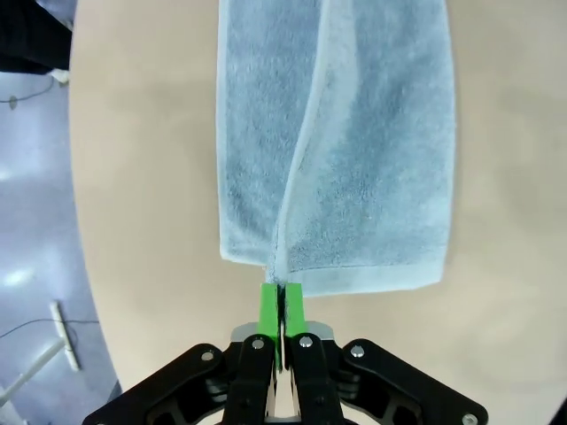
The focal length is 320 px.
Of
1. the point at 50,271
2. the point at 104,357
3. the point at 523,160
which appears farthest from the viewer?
the point at 104,357

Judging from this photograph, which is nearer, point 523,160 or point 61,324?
point 523,160

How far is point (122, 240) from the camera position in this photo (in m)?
0.26

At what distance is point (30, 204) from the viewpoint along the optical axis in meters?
1.30

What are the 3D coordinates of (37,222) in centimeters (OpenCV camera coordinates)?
(-126.8, 2.2, 131.9)

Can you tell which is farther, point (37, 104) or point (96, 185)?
point (37, 104)

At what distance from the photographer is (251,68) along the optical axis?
20.6cm

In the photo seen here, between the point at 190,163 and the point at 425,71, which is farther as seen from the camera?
the point at 190,163

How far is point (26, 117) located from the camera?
1175 millimetres

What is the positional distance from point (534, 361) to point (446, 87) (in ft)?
1.01

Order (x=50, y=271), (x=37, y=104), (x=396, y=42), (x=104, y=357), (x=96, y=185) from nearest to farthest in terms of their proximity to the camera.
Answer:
(x=396, y=42), (x=96, y=185), (x=37, y=104), (x=50, y=271), (x=104, y=357)

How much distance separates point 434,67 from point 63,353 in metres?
2.26

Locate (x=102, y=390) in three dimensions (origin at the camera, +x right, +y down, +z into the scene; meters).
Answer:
(-1.156, 1.102, 1.616)

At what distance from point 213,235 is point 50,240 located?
1.57m

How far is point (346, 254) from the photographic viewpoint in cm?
22.1

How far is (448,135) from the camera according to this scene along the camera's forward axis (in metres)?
0.20

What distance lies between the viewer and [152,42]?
21.5cm

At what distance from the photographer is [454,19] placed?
7.27 inches

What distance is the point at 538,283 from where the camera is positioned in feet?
0.76

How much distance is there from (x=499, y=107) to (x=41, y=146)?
5.526 feet

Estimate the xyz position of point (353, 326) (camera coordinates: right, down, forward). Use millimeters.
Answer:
(59, 92, 260)

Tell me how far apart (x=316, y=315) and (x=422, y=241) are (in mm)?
106

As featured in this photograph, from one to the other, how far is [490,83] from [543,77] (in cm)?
6.0
